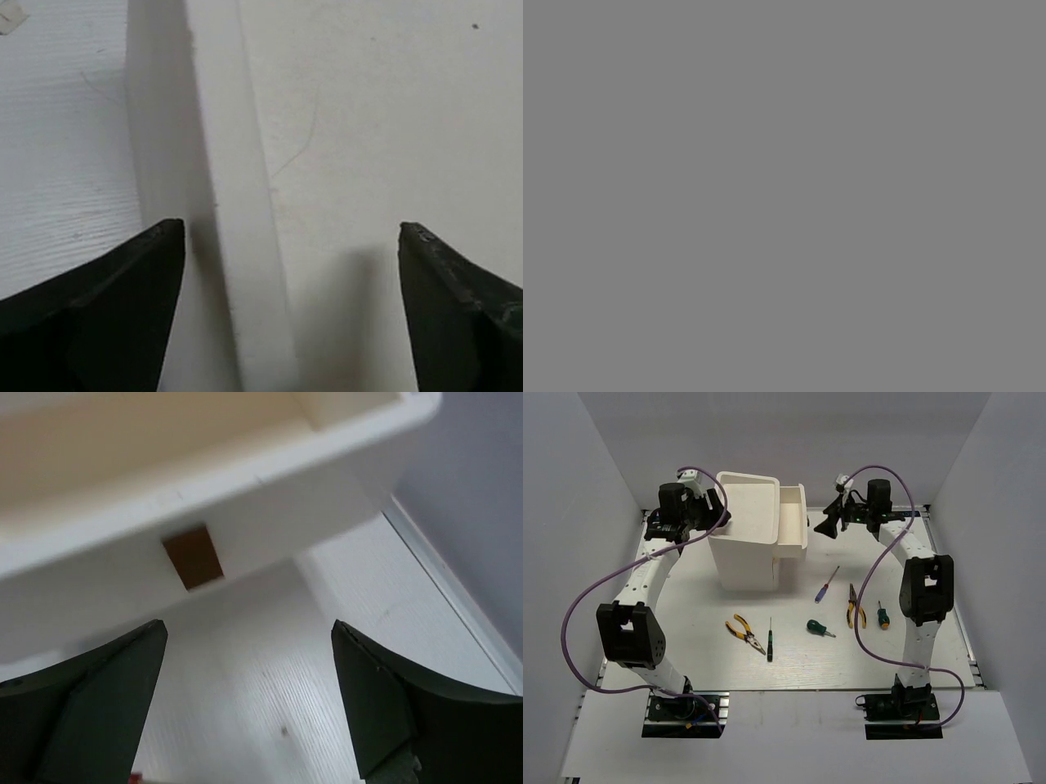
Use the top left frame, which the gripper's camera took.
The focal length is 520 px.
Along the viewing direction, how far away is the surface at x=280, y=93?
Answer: about 6.6 inches
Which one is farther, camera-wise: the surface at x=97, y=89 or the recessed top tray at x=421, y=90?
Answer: the surface at x=97, y=89
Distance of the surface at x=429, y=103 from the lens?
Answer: about 7.2 inches
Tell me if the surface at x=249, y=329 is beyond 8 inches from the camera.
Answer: no
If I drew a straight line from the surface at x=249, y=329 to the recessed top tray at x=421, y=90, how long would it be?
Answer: about 4.4 inches
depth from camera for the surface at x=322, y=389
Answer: about 5.8 inches
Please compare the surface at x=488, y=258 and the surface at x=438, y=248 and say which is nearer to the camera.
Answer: the surface at x=438, y=248
